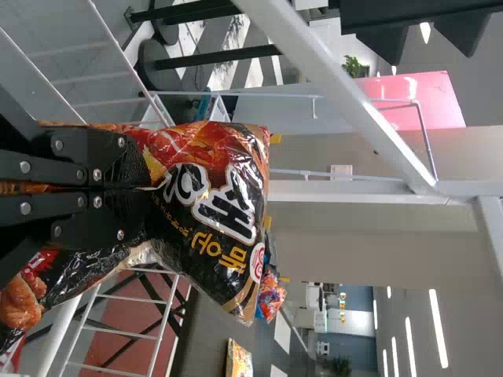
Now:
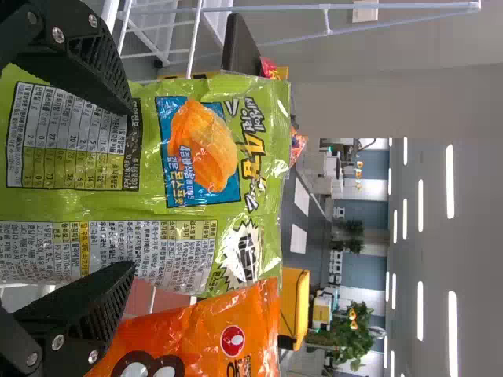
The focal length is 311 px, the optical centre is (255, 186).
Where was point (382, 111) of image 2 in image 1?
[362, 261]
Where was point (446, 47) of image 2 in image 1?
[416, 212]
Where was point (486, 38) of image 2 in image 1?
[449, 208]
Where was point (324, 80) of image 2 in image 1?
[306, 231]
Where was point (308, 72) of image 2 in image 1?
[290, 223]
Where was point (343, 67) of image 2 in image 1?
[323, 221]
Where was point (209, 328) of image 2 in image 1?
out of view
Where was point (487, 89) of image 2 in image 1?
[459, 251]
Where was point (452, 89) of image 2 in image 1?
[427, 248]
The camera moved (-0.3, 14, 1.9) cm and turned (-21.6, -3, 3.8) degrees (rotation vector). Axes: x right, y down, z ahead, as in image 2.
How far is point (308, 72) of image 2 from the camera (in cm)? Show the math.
Same point in image 1: (290, 223)
Lens distortion: small
With the camera's turn undone = (290, 223) rotated by (21.6, 3, -3.8) degrees = (306, 101)
Parallax in y = 101 − 72 = 29 px
Pixels from centre = 101 − 186 = -85 px
Depth = (focal length × move down − pixels from centre × move ahead) ÷ parallax = (311 × 14 − (-85) × 1.9) ÷ 29 = (4354 − (-161.5)) ÷ 29 = 4515.5 ÷ 29 = 155.7 cm
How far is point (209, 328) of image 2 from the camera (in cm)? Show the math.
Same point in image 1: out of view, so can't triangulate
Estimated depth ≈ 16.4 cm
